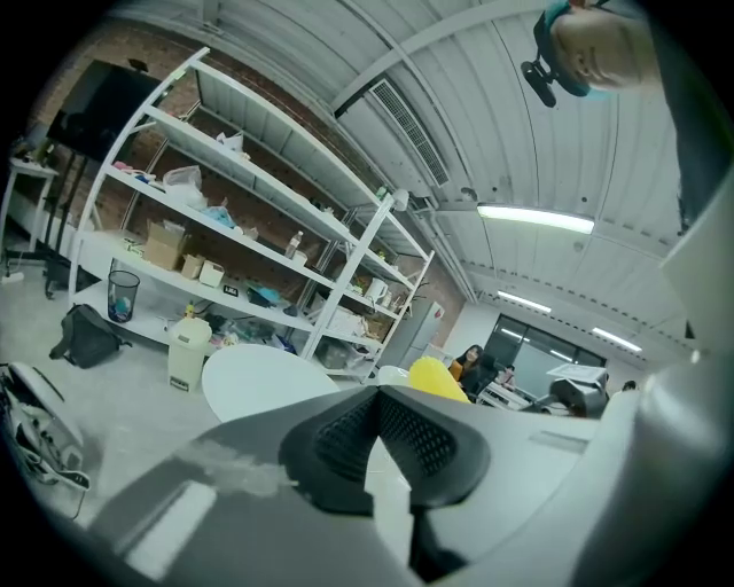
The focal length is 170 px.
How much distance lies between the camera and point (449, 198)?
2.160 meters

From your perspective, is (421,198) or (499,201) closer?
(499,201)

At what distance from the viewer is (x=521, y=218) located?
1299mm

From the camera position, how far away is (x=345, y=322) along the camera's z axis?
1.628m

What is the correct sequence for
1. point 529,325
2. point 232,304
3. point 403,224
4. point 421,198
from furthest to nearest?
point 529,325, point 403,224, point 421,198, point 232,304

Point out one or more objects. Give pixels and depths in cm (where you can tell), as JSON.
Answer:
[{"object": "air duct", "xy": [401, 116]}, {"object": "brick wall", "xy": [274, 164], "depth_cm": 126.2}, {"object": "ribbed metal ceiling", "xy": [343, 45]}]

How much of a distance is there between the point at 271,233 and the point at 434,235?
230.8cm

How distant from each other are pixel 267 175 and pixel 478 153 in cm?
188.4

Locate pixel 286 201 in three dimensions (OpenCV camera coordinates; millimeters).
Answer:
(-673, -766, 1195)

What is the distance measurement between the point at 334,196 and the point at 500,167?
176.7 cm

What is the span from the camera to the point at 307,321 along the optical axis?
1.452 metres

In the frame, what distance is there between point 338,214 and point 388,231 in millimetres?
585

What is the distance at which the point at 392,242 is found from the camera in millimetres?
2166

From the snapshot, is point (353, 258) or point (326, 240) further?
point (326, 240)

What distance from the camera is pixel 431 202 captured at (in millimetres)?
2106

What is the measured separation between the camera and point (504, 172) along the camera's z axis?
128.2 cm

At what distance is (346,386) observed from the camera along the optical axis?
182.6 centimetres

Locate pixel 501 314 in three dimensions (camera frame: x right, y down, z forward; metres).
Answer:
(3.847, 0.515, 4.378)
